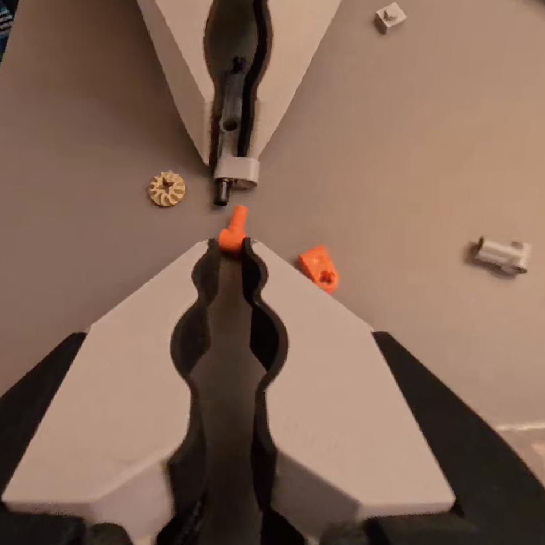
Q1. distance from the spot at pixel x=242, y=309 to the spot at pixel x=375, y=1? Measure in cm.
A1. 12.7 centimetres

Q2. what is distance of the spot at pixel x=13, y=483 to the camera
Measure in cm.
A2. 6.1 centimetres

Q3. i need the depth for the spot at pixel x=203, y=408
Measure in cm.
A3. 14.2 centimetres

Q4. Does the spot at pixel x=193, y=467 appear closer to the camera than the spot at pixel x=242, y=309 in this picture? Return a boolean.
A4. true

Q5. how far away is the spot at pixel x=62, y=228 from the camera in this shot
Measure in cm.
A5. 15.7 centimetres

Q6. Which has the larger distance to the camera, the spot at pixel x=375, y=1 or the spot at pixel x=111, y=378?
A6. the spot at pixel x=375, y=1

